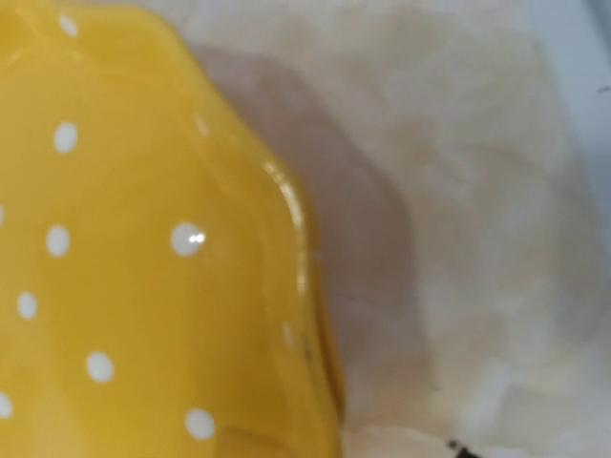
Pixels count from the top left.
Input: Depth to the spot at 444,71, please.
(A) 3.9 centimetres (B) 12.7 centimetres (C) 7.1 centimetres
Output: B
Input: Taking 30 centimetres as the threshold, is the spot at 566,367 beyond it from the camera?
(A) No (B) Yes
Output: A
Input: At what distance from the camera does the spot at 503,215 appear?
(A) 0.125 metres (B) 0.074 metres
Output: A
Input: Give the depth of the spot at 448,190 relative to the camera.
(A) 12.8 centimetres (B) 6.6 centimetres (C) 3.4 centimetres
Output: A
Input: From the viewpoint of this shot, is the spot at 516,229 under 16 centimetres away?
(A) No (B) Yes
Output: B
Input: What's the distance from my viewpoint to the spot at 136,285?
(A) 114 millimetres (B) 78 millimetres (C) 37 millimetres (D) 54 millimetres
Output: A
